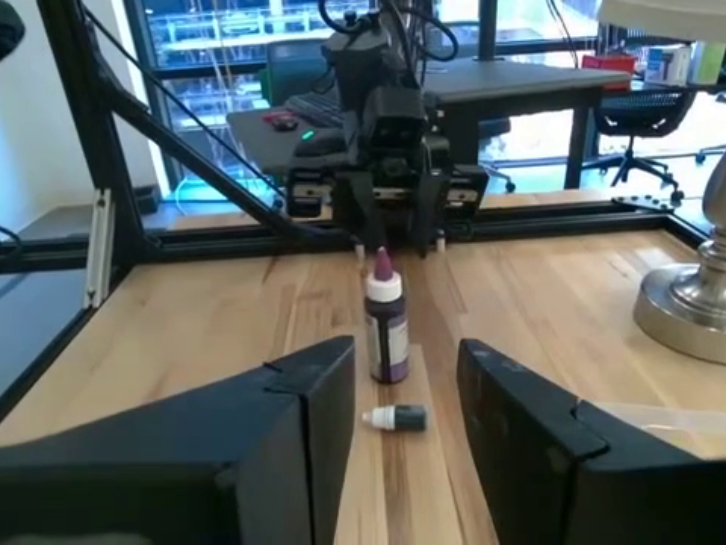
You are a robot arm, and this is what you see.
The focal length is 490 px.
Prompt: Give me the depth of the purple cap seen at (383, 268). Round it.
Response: About 37 cm.

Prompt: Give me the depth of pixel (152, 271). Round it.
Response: About 64 cm.

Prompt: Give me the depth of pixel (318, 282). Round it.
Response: About 59 cm.

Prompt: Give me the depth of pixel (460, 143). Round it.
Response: About 97 cm.

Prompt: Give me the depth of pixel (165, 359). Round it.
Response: About 47 cm.

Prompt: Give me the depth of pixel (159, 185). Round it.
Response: About 337 cm.

